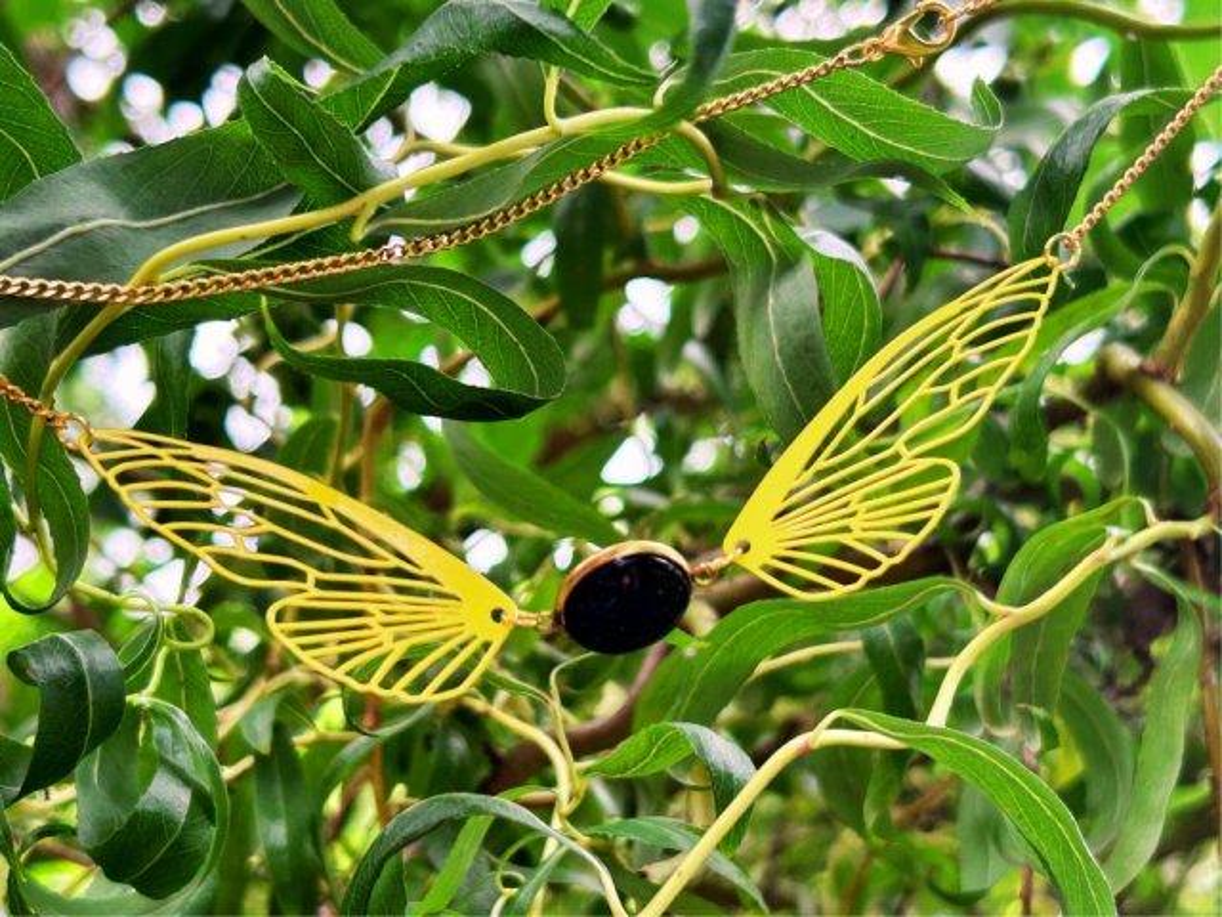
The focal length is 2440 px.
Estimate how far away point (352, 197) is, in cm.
26.9
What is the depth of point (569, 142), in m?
0.270
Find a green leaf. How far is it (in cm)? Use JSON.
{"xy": [762, 642], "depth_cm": 31.4}
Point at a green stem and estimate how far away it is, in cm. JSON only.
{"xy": [379, 191], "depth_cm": 26.8}
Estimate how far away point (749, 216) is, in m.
0.300
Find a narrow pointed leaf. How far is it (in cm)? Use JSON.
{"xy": [867, 113], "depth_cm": 28.4}
